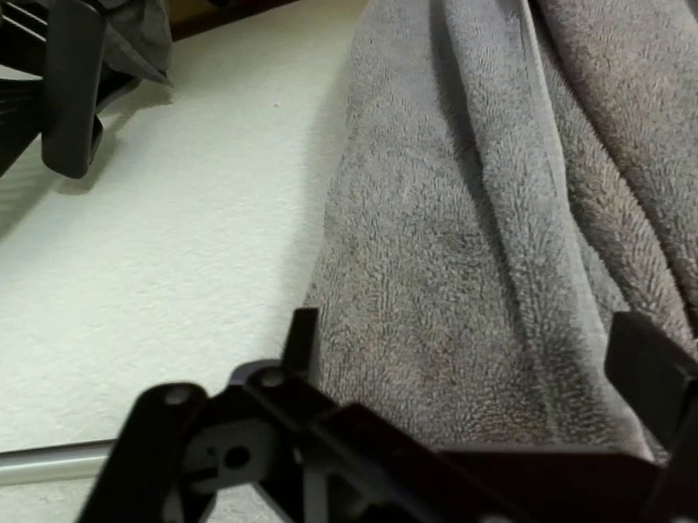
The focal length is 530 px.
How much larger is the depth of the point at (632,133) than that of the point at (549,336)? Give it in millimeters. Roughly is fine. About 51 millimetres.
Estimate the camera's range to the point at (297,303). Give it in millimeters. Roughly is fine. The depth is 450 millimetres.
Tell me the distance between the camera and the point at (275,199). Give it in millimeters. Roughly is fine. It's about 579 millimetres away.
